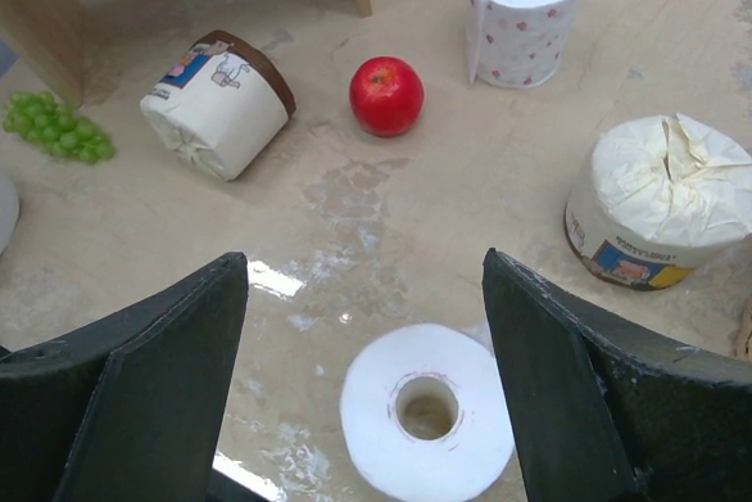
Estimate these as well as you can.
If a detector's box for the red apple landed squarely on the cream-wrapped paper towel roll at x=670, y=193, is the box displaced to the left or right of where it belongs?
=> right
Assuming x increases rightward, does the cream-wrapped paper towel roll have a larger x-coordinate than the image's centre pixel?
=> yes
